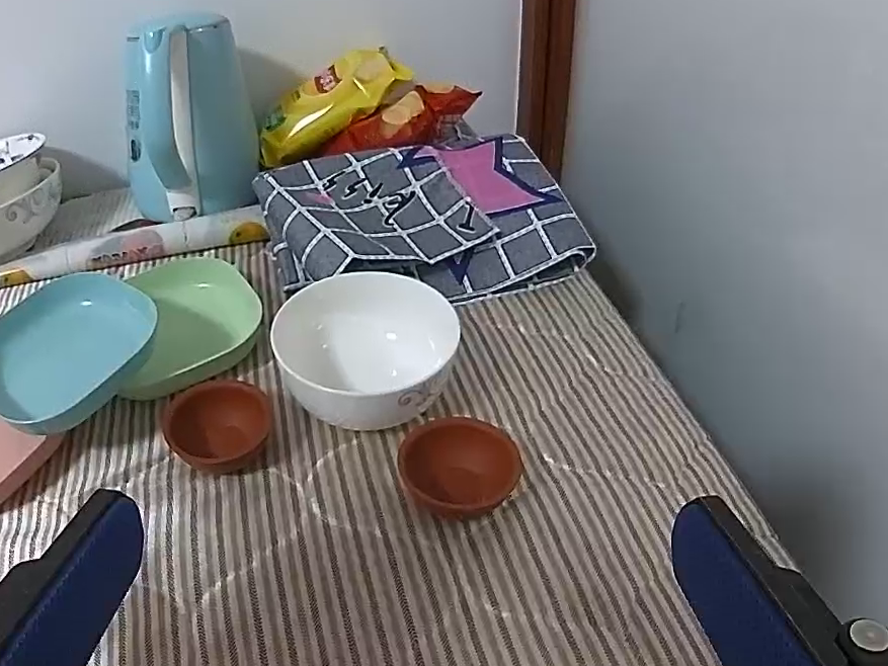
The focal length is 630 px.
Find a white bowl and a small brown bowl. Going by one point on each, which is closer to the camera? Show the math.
White bowl: at (365, 347), depth ≈ 43.7 cm
Small brown bowl: at (460, 467), depth ≈ 36.6 cm
Comparison: 36.6 < 43.7
Answer: small brown bowl
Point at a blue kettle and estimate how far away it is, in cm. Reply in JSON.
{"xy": [190, 119], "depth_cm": 54.0}
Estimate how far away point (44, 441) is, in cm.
35.5
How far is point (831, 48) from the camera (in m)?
0.333
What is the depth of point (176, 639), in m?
0.287
